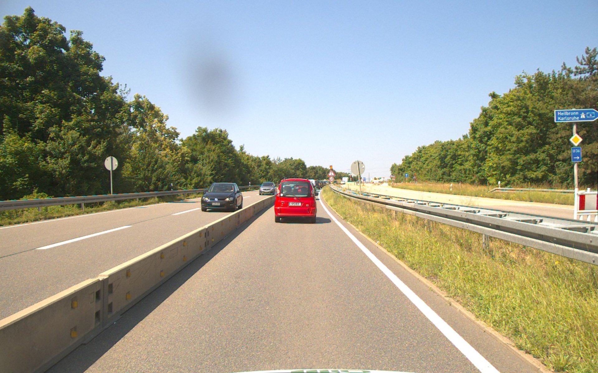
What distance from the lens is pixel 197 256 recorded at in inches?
394

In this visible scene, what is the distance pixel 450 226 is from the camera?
1185 centimetres

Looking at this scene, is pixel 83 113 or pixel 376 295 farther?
pixel 83 113

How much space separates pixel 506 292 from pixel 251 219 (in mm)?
15137

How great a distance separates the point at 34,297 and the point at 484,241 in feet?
24.0

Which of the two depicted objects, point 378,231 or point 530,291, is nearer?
point 530,291

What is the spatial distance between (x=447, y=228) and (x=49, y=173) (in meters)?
24.8

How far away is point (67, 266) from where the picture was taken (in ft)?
29.5

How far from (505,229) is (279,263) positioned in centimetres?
420

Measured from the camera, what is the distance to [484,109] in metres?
58.9

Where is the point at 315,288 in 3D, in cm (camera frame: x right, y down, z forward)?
(18, 147, 738)

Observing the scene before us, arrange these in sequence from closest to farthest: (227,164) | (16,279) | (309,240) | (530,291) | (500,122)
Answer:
(530,291) < (16,279) < (309,240) < (500,122) < (227,164)

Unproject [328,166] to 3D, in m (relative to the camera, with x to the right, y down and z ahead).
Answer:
(3.56, -2.39, 72.49)

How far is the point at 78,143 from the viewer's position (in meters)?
30.9

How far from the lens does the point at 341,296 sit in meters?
6.84

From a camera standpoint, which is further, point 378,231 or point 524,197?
point 524,197

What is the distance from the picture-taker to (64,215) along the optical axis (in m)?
21.4

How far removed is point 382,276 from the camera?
27.7 ft

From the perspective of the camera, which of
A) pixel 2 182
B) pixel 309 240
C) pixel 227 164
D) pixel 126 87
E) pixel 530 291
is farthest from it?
pixel 227 164

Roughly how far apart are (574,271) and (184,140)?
69789 mm

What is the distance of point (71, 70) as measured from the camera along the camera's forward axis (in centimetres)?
3518

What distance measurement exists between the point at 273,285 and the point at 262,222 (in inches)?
451

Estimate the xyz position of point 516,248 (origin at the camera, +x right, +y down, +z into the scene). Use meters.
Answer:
(3.39, 0.99, 8.04)
